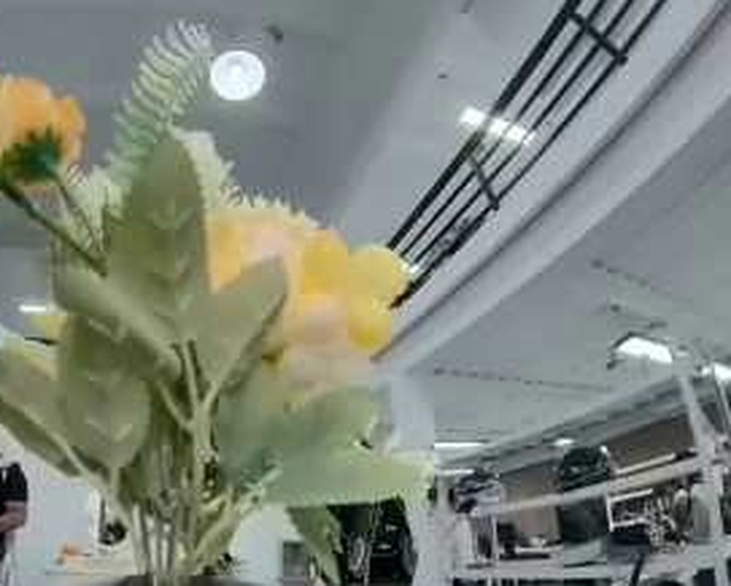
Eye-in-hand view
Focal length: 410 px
Input: I want to know how far pixel (459, 320) is from the camera.
(A) 1.53 m
(B) 3.09 m
Output: B
Input: Now determine: pixel (503, 363) or pixel (457, 274), which is farther from the camera?
(A) pixel (457, 274)
(B) pixel (503, 363)
Output: B
Input: What is the Euclidean distance between pixel (459, 320) and pixel (457, 274)?
(A) 0.16 m
(B) 0.32 m
Output: B
Input: dist pixel (503, 363) to pixel (254, 98)?
(A) 7.53 m
(B) 3.92 m
Output: B
